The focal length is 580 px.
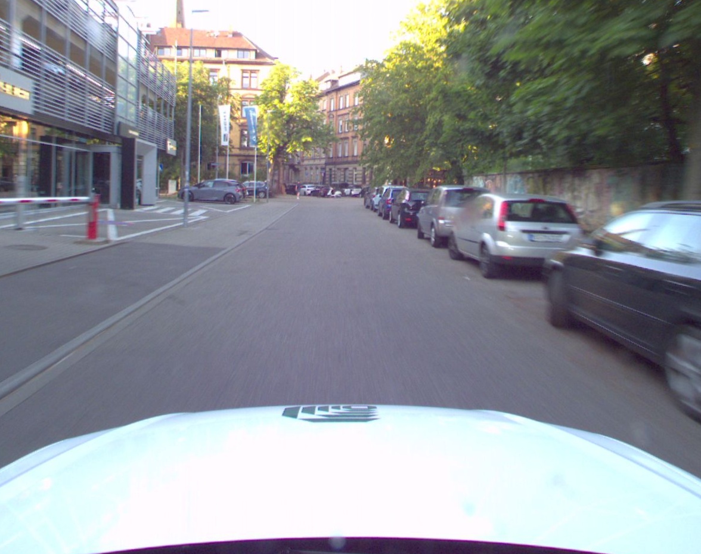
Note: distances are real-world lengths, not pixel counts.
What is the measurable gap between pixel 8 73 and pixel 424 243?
1191 cm

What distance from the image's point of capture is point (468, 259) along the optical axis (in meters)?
12.5

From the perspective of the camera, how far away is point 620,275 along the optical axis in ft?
16.9

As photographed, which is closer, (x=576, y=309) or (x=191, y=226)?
(x=576, y=309)

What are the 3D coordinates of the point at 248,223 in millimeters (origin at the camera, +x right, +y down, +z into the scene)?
(-4097, -2148, 22537)

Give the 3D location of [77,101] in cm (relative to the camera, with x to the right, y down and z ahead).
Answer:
(-1013, -638, 2008)

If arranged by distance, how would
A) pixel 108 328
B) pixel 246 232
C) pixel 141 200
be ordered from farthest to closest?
pixel 141 200 > pixel 246 232 > pixel 108 328

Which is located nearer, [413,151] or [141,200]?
[141,200]

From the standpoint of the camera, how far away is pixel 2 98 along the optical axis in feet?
45.9

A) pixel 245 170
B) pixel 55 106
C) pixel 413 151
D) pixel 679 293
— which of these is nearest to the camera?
pixel 679 293

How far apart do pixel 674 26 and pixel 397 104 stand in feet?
79.7

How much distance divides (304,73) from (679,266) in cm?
5575

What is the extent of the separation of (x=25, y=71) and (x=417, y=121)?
2081 cm

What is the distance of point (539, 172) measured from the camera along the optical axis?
20.8 m

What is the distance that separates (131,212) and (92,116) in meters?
4.11

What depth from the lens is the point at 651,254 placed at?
4891mm

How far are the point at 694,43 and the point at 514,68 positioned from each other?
194 inches

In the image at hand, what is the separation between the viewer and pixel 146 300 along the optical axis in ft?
24.9

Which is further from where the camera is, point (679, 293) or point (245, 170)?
point (245, 170)

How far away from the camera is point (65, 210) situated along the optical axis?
2101 cm

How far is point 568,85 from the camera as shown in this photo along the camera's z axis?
9.51 m

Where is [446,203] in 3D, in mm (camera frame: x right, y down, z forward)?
(2385, -1884, 14602)

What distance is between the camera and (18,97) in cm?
1485
